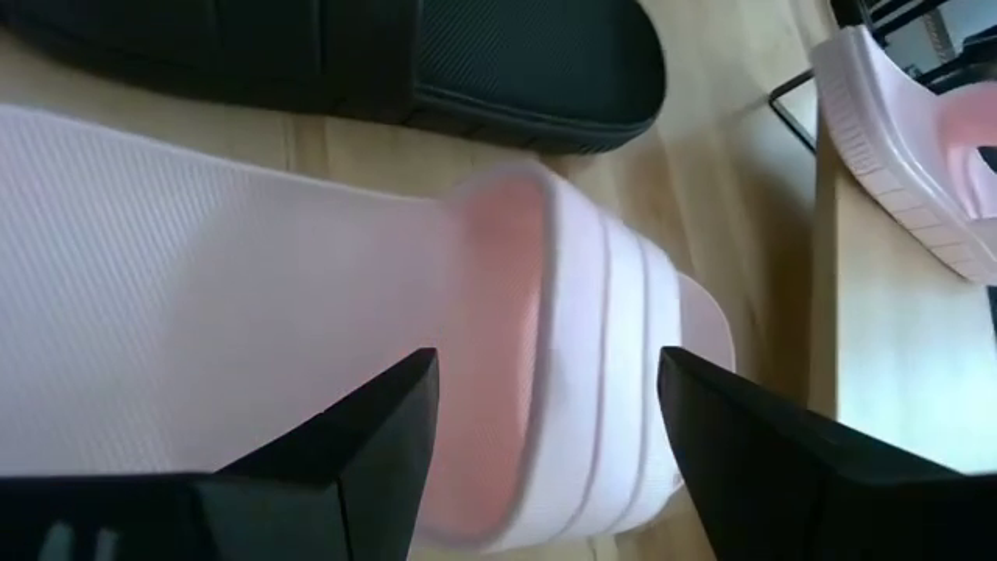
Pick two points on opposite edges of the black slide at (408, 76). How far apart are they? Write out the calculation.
Actual size: about 21.3 cm
Endpoints: (108, 76), (664, 76)
Apparent size = 664 - 108 = 556 px
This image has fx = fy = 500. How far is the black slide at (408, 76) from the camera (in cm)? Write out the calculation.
Depth = focal length * actual size / apparent size = 500 * 21.3 / 556 = 19.2 cm
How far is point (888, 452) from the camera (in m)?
0.06
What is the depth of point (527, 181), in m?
0.14
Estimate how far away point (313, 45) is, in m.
0.14
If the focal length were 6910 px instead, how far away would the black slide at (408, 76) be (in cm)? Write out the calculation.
Depth = focal length * actual size / apparent size = 6910 * 21.3 / 556 = 264.7 cm
